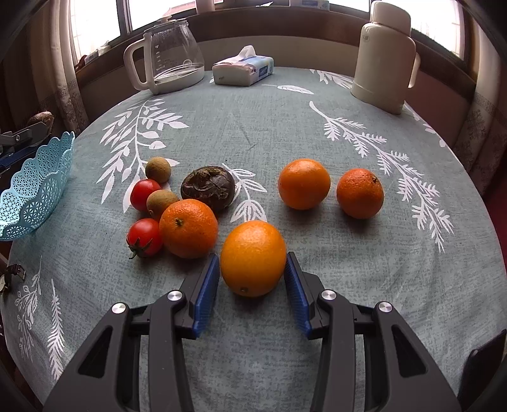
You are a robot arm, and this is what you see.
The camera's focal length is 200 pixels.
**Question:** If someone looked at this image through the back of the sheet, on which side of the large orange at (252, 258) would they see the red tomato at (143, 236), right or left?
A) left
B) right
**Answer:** B)

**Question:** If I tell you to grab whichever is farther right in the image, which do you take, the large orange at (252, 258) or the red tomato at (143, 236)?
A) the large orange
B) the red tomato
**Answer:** A)

